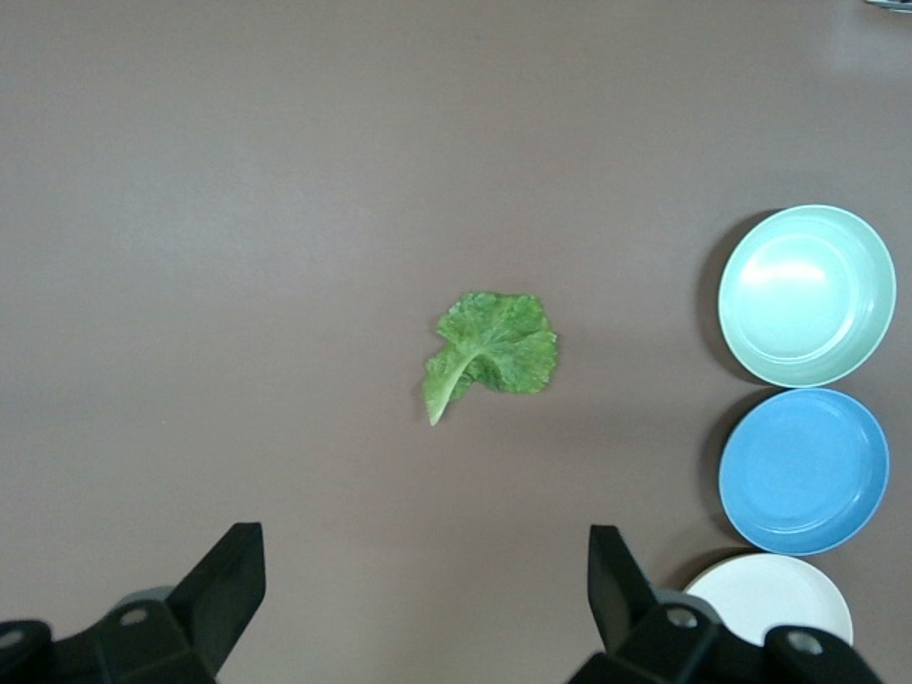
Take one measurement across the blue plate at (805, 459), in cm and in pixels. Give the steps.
Physical size ≈ 19.6 cm
Opposite edges: (804, 389), (804, 553)
Size in the image = 553 - 389 = 164 px
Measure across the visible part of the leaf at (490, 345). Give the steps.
Physical size ≈ 14.4 cm
Opposite edges: (426, 366), (551, 327)
Size in the image = √((551 - 426)² + (366 - 327)²) = 131 px
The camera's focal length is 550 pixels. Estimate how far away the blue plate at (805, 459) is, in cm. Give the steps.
Distance = focal length · physical size / size in the image = 550 · 19.6 / 164 = 65.7 cm
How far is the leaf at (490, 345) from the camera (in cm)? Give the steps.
Distance = focal length · physical size / size in the image = 550 · 14.4 / 131 = 60.5 cm
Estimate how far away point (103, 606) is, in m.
0.633
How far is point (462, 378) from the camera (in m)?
0.611
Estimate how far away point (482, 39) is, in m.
0.572
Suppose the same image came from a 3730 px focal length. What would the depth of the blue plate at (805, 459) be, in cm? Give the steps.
Distance = focal length · physical size / size in the image = 3730 · 19.6 / 164 = 445.8 cm
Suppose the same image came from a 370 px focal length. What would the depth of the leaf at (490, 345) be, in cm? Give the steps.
Distance = focal length · physical size / size in the image = 370 · 14.4 / 131 = 40.7 cm
